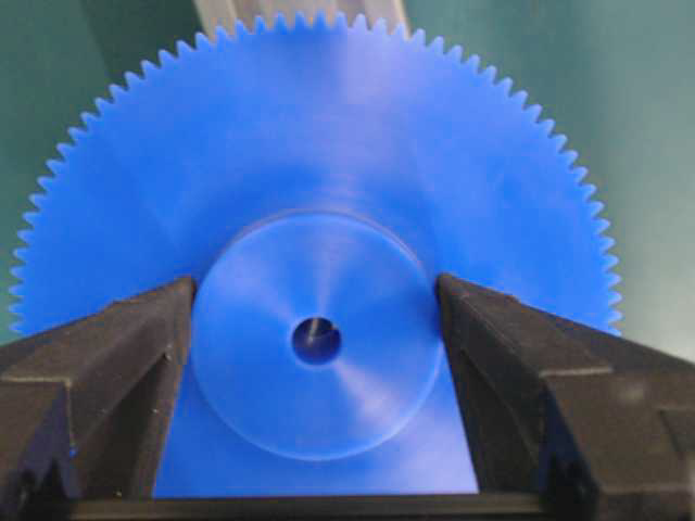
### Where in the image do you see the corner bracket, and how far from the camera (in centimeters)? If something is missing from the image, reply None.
None

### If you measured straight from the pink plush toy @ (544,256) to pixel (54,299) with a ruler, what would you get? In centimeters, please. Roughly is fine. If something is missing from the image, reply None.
None

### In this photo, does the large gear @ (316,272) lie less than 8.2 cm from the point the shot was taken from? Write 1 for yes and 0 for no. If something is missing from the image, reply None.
0

